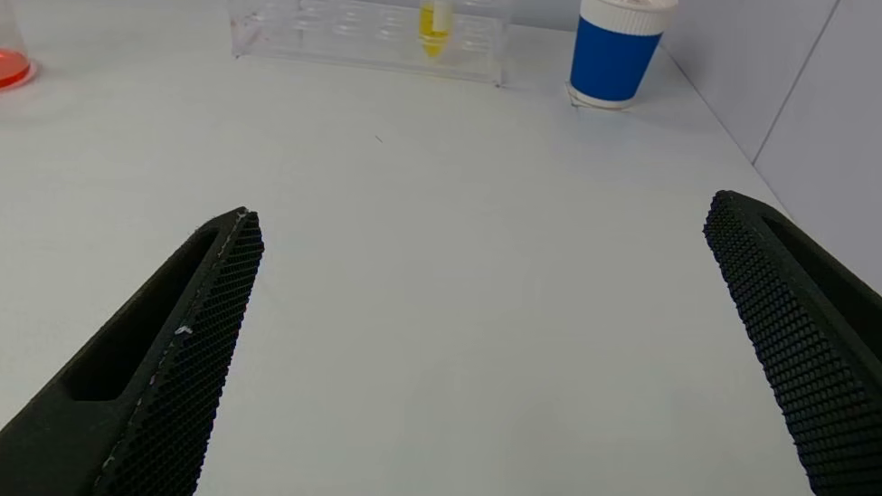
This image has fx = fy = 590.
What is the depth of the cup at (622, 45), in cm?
49.2
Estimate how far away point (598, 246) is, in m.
0.358
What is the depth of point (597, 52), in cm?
48.1
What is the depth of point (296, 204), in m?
0.355
